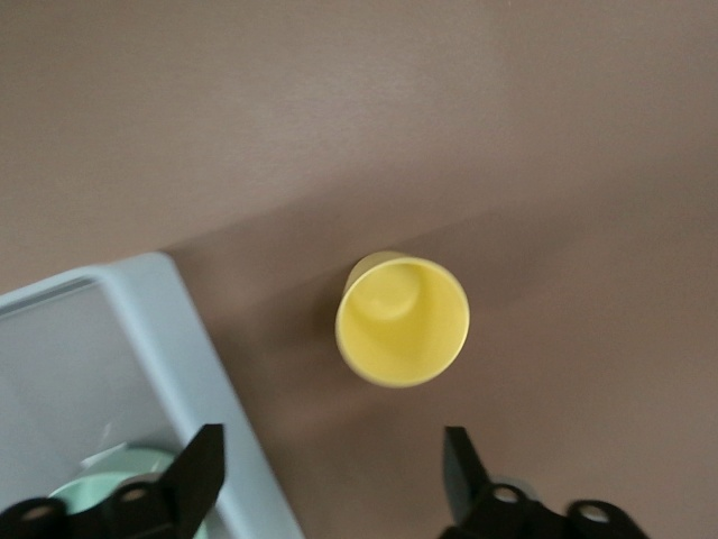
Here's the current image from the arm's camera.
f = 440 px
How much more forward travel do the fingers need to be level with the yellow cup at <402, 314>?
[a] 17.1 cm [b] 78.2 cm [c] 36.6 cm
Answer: a
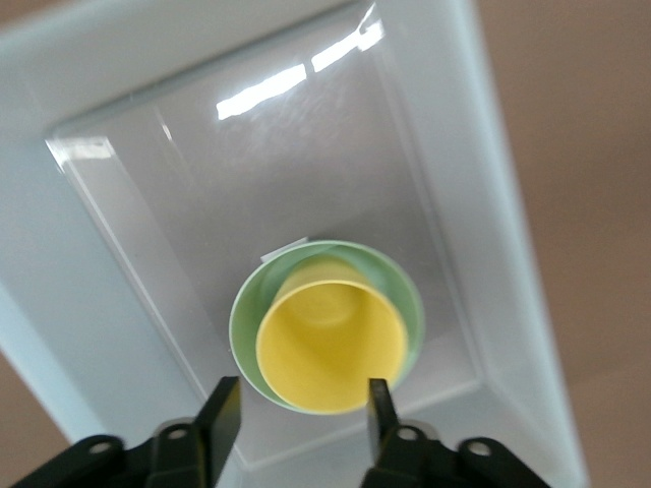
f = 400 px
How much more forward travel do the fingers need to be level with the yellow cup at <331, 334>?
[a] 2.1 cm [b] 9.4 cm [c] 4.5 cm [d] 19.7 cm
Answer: b
